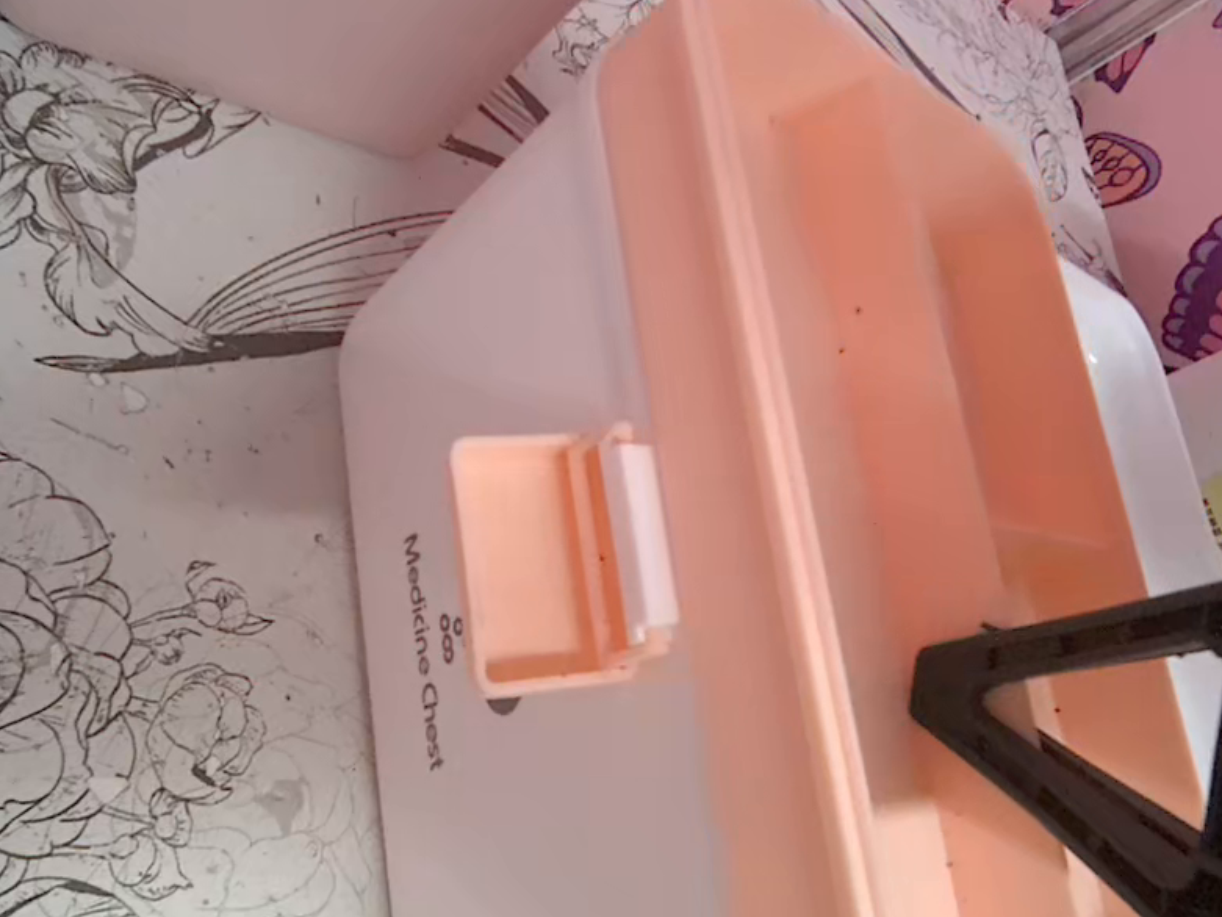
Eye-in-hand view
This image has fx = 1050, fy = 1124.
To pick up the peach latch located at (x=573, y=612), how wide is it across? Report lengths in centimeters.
approx. 3.7 cm
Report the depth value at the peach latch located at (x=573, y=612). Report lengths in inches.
approx. 7.3 in
